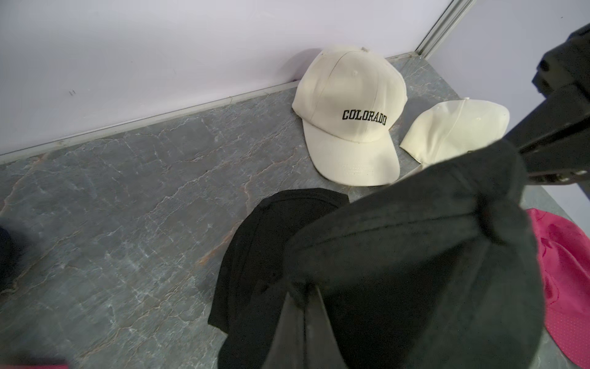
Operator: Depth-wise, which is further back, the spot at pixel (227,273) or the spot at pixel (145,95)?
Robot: spot at pixel (145,95)
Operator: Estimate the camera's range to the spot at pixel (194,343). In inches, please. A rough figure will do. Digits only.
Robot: 8
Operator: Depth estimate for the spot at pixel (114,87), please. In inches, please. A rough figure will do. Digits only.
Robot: 10
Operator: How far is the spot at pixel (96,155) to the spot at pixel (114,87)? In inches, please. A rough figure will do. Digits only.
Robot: 3
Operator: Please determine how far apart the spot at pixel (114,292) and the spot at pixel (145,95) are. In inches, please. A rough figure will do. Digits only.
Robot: 9
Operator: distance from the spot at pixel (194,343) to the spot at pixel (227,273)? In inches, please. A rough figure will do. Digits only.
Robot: 3
